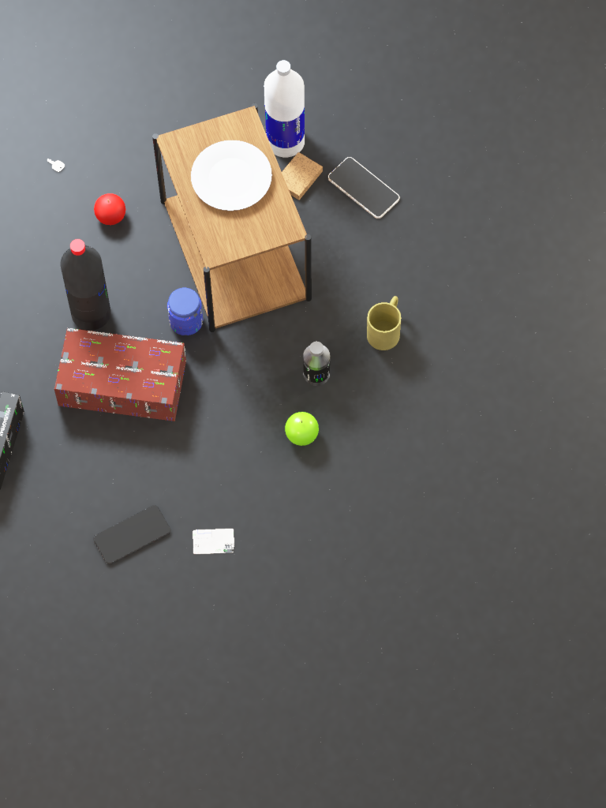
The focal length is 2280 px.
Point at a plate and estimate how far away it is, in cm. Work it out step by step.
Location: (231, 175)
Endpoints: (191, 175), (271, 175)
Span in the image = 271 - 191 = 80 px
True span ≈ 17.0 cm
Distance from the camera = focal length × true span / span in the image = 2280 × 17.0 / 80 = 484.5 cm
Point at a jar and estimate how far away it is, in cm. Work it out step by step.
Location: (185, 312)
Endpoints: (182, 288), (187, 335)
Span in the image = √((187 - 182)² + (335 - 288)²) = 47 px
True span ≈ 10.9 cm
Distance from the camera = focal length × true span / span in the image = 2280 × 10.9 / 47 = 528.8 cm
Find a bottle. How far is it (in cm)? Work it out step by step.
Location: (316, 364)
Endpoints: (303, 363), (329, 363)
Span in the image = 329 - 303 = 26 px
True span ≈ 5.6 cm
Distance from the camera = focal length × true span / span in the image = 2280 × 5.6 / 26 = 491.1 cm
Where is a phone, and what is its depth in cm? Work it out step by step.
Location: (364, 188)
Endpoints: (337, 166), (390, 209)
Span in the image = √((390 - 337)² + (209 - 166)²) = 68 px
True span ≈ 16.1 cm
Distance from the camera = focal length × true span / span in the image = 2280 × 16.1 / 68 = 539.8 cm
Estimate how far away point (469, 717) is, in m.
4.662
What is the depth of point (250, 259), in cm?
509.6
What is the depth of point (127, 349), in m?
4.919
